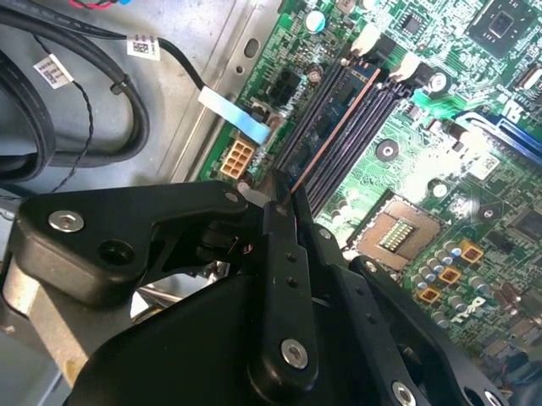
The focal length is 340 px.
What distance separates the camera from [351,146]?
6.59 inches

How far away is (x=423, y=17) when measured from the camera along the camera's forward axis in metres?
0.15

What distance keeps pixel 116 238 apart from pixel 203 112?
0.12 m

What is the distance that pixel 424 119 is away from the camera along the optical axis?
0.17 m

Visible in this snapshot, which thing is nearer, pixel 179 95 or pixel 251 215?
pixel 251 215

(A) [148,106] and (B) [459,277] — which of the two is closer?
(A) [148,106]

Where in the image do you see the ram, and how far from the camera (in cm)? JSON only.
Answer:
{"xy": [339, 118], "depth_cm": 16.1}

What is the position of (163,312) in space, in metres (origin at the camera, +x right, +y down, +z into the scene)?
(-0.022, 0.023, 0.069)

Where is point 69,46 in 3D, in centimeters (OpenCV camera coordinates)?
(-8.7, -6.8, 14.3)

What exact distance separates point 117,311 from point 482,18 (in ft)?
0.59

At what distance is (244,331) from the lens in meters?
0.07

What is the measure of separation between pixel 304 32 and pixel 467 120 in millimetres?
86

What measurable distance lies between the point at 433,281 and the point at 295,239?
14.1 centimetres

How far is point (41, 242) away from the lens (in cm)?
6.2

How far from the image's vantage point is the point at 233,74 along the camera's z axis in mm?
166

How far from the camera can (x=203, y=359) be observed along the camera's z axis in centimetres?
6.2

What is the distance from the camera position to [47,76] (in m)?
0.16

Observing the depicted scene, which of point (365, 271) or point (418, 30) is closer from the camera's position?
point (365, 271)
